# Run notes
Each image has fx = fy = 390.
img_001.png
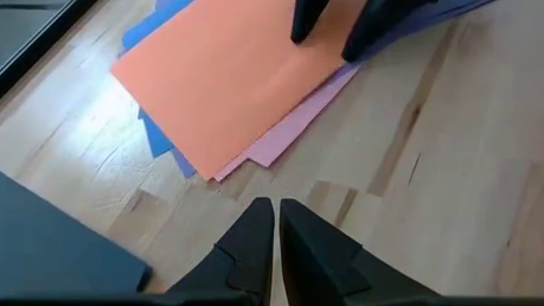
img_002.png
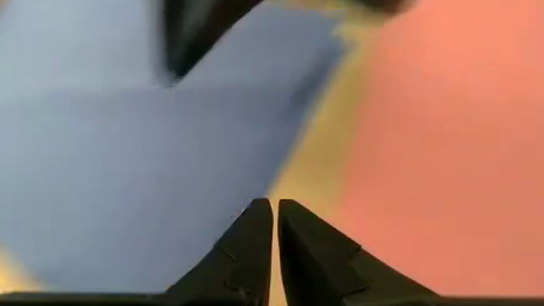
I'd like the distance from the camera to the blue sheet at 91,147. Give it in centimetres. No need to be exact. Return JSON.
{"answer_cm": 26}
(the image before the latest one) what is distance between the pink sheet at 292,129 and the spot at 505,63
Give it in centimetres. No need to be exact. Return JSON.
{"answer_cm": 15}
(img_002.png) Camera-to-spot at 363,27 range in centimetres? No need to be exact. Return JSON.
{"answer_cm": 27}
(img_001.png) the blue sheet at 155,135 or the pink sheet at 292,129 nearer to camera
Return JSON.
{"answer": "pink sheet"}
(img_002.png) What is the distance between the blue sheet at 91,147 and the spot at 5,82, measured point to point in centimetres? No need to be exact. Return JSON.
{"answer_cm": 12}
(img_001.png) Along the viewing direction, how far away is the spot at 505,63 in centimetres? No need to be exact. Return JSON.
{"answer_cm": 26}
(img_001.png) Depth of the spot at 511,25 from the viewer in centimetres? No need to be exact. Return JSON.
{"answer_cm": 28}
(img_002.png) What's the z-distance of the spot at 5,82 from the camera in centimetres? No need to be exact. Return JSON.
{"answer_cm": 30}
